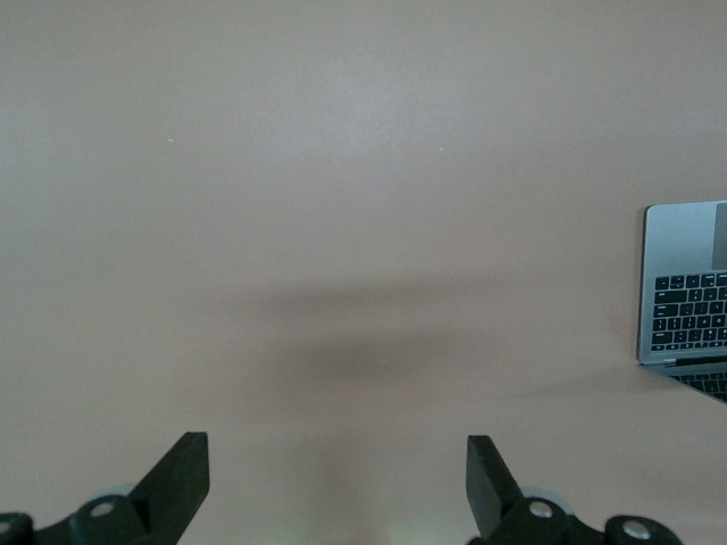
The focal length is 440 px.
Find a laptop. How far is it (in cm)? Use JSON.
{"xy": [683, 317], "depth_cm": 56.5}
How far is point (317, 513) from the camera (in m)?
0.63
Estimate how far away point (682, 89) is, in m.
0.51
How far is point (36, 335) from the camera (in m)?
0.58
